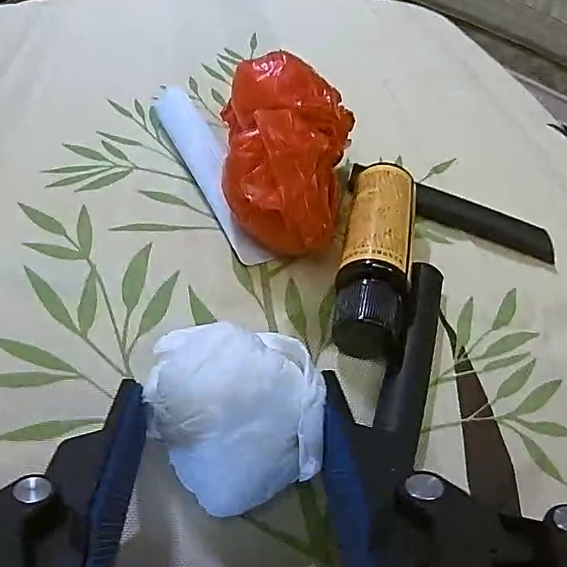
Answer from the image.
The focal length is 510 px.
1. The white crumpled paper ball is where the black cap at (368, 316) has to end up. Which way does it move, left or right?
Left.
2. Which way does the black cap at (368, 316) have to go in the picture to reach the white card? Up or down?
Up.
3. The black cap at (368, 316) stays where it is. Does the white card need to be moved left or right to reach it?
Right.
